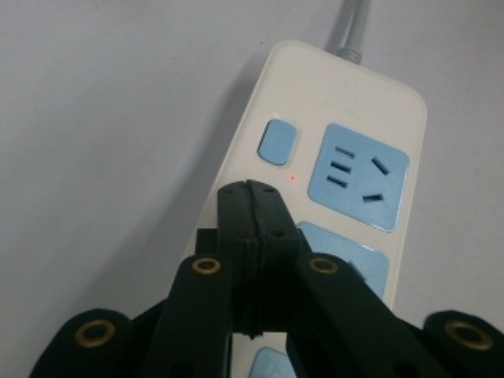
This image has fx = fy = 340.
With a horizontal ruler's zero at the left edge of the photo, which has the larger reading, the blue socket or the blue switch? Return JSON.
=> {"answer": "the blue socket"}
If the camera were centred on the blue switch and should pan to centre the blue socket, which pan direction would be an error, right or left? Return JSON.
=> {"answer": "left"}
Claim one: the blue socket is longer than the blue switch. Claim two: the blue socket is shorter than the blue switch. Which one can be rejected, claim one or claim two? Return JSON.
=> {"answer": "claim two"}
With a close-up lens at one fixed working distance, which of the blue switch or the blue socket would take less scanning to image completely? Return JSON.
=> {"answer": "the blue switch"}
